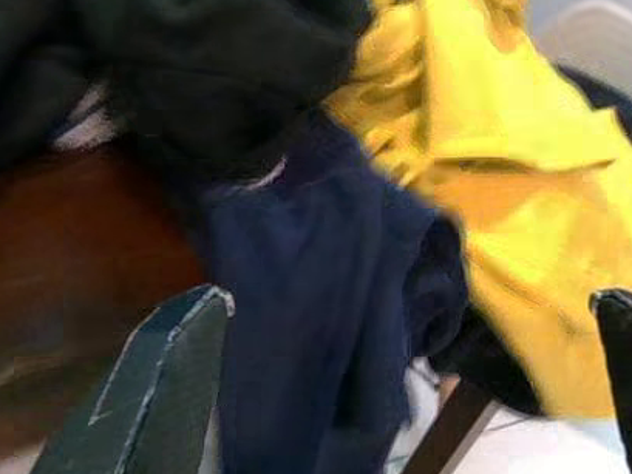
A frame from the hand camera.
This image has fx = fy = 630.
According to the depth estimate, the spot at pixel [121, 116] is 31.2 centimetres from the camera.
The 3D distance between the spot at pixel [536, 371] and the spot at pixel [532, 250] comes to 6.6 centimetres.
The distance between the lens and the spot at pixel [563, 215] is 32.9 centimetres.
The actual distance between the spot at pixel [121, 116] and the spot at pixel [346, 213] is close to 11.9 centimetres.
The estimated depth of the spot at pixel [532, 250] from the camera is 32.4 centimetres.
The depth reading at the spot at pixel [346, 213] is 28.9 centimetres.
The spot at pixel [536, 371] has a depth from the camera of 33.5 centimetres.
